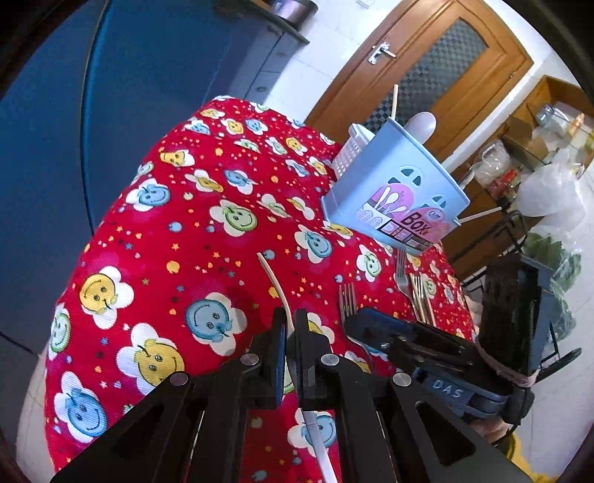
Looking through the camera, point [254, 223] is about 18.3 cm away.
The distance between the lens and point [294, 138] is 35.5 cm.
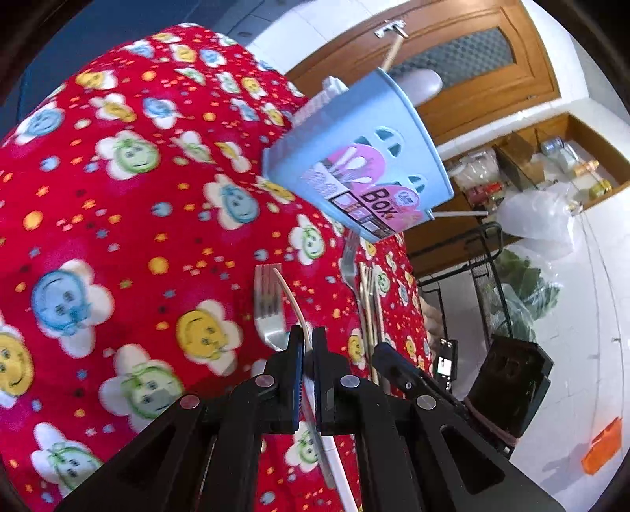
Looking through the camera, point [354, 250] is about 26.0 cm away.
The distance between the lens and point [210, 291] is 12.4 cm.
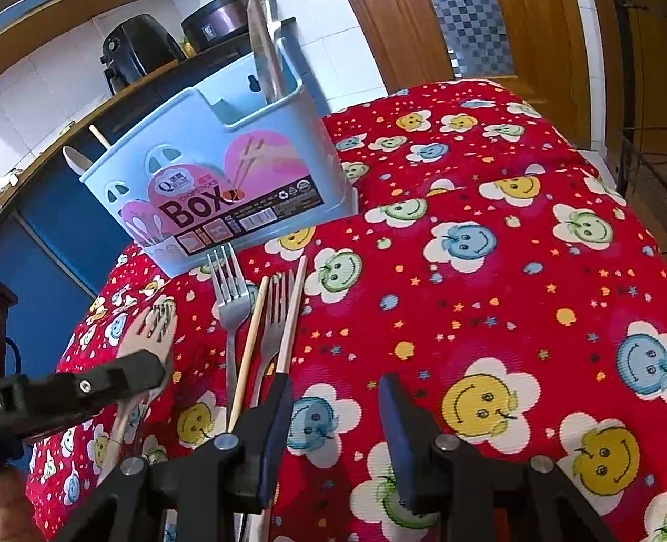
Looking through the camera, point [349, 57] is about 115.4 cm away.
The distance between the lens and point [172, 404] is 17.1 cm.
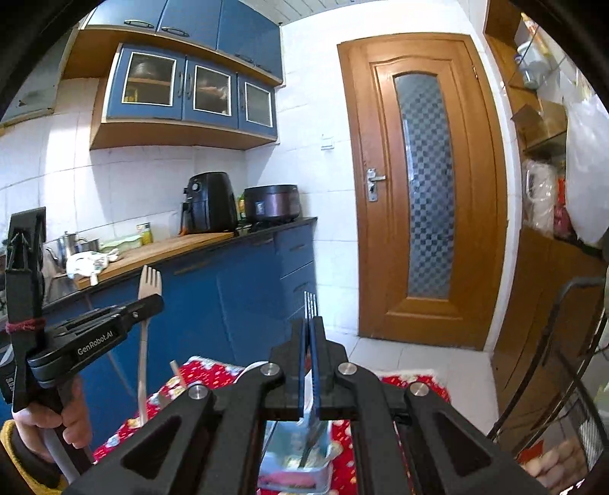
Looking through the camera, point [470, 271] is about 103.4 cm away.
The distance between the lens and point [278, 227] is 108.9 cm.
